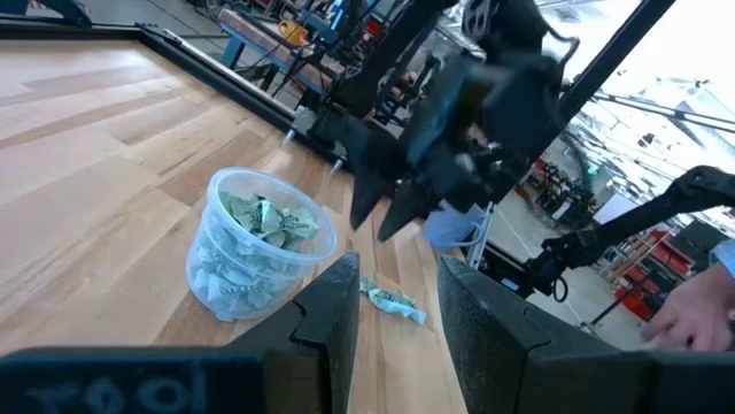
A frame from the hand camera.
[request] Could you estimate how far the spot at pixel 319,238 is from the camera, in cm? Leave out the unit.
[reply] 31.1
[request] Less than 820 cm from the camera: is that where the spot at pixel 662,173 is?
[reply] Yes.
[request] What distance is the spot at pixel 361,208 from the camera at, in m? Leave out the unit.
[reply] 0.392
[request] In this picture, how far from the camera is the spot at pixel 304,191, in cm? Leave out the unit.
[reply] 55.6
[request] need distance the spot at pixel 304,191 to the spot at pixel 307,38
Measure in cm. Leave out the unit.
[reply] 172.4
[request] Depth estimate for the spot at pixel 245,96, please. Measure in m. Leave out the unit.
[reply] 0.708
